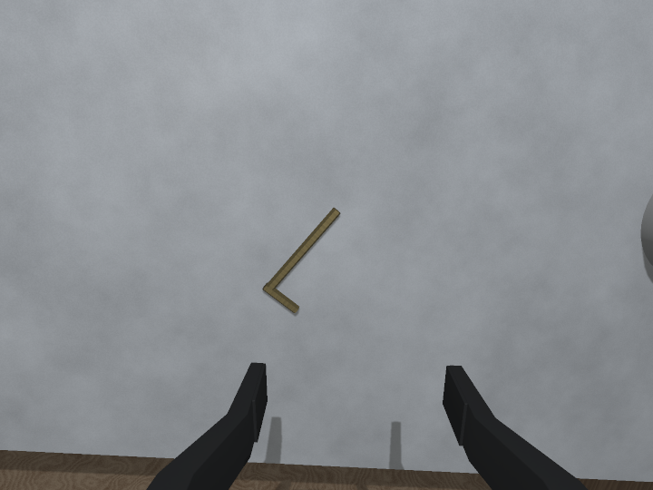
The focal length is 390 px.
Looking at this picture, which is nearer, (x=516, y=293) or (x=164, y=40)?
(x=164, y=40)

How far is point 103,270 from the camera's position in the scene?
0.811 feet

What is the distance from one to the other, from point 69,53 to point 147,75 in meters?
0.041

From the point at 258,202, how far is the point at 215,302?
73 millimetres

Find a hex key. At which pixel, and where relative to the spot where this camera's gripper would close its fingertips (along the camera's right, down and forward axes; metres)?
(296,259), offset (-0.031, -0.048, 0.092)

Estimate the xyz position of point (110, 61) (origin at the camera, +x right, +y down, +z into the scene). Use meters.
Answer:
(-0.120, -0.102, 0.217)

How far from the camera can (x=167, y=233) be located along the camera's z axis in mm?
245

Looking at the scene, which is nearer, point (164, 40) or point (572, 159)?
point (164, 40)

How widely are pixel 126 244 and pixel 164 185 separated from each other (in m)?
0.045

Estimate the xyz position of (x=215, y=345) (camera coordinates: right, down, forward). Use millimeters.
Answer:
(-76, 69, 268)

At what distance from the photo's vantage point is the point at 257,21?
21.9 centimetres

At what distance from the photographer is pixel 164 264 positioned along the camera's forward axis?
0.820 feet

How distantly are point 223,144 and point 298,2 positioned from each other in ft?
0.295

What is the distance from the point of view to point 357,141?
0.792 feet

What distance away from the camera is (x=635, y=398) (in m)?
0.315

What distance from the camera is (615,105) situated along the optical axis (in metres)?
0.251

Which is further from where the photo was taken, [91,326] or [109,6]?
[91,326]

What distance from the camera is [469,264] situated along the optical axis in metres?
0.270
